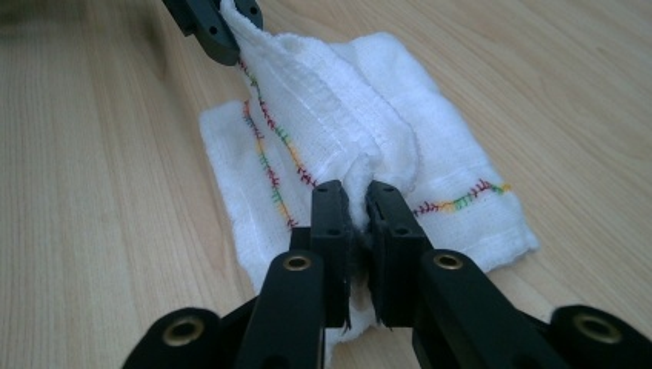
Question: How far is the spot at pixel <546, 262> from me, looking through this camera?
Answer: about 157 millimetres

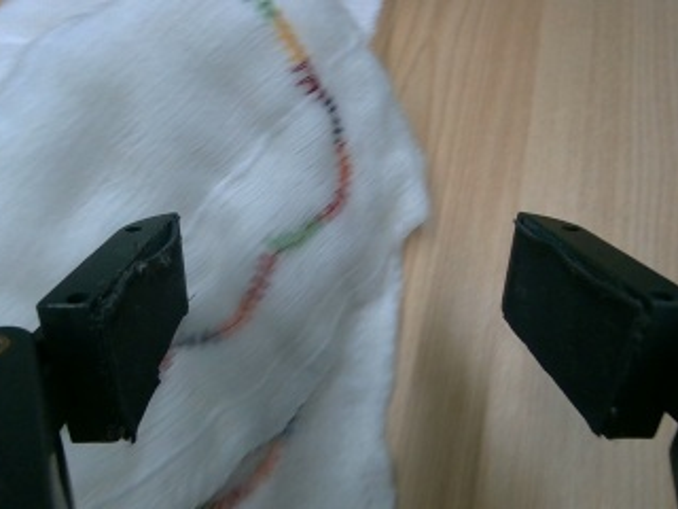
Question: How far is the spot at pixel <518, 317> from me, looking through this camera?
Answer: about 100 millimetres

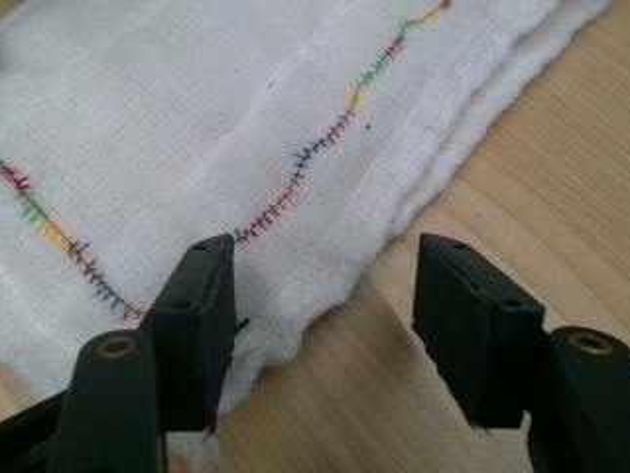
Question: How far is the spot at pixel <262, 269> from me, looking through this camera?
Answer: about 102 millimetres

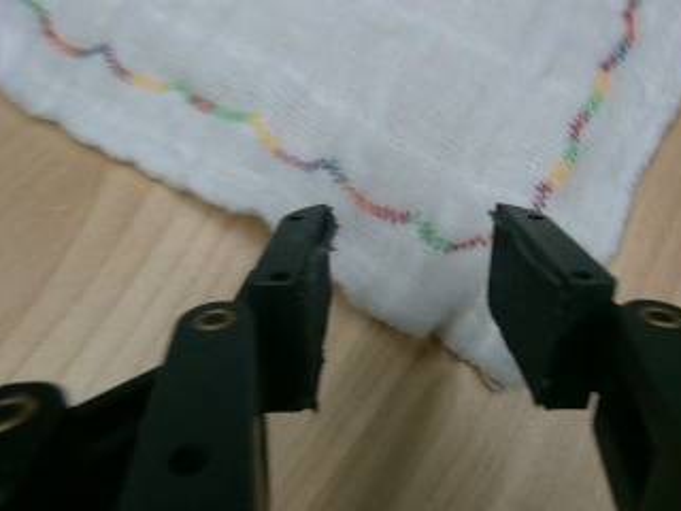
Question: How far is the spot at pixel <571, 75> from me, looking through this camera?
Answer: about 158 millimetres

